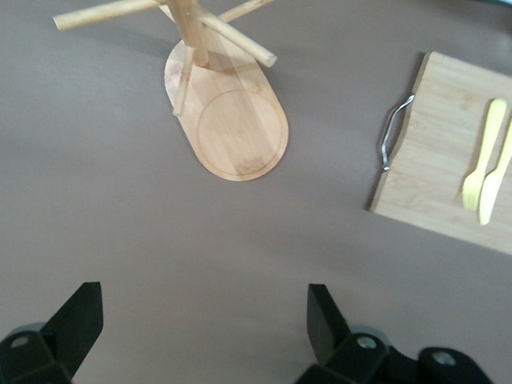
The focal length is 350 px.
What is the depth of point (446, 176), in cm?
49.9
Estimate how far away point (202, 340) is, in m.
0.540
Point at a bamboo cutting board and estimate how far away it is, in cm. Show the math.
Position in the image: (436, 150)
Endpoints: (440, 232), (492, 71)
Size in pixels = √((492 − 440)² + (232 − 71)²) = 169 px
True size ≈ 23.9 cm
Distance = focal length × true size / size in pixels = 350 × 23.9 / 169 = 49.5 cm
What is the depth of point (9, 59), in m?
0.491
